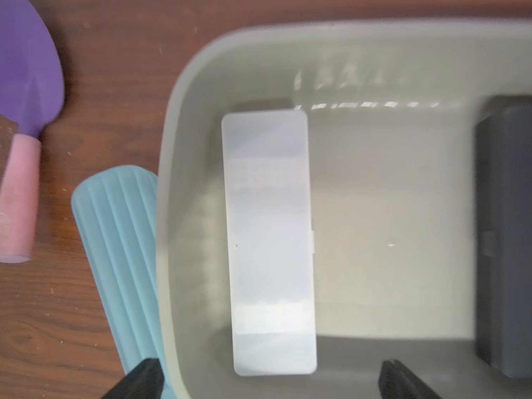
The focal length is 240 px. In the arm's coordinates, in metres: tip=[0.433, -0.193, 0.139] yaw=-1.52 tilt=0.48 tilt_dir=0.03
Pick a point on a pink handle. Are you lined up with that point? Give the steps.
Pink handle: pixel (12, 233)
Spot straight below the gripper: (269, 293)
Gap right in the image ~ -0.208 m
Gap up in the image ~ 0.046 m
Image right, in the arm's axes = (cos(yaw), sin(yaw)) = (cos(-1.52), sin(-1.52)) = (0.051, -0.999)
Image up, in the arm's axes = (-sin(yaw), cos(yaw)) = (0.999, 0.051)
Move = gap right * image right + gap up * image up = -0.208 * (0.051, -0.999) + 0.046 * (0.999, 0.051) = (0.035, 0.210) m
New position = tip + move = (0.433, -0.193) + (0.035, 0.210) = (0.468, 0.017) m
Distance to move = sqrt(0.035**2 + 0.210**2) = 0.213 m
Lined up (within 0.02 m)? 0.213 >= 0.02, so no
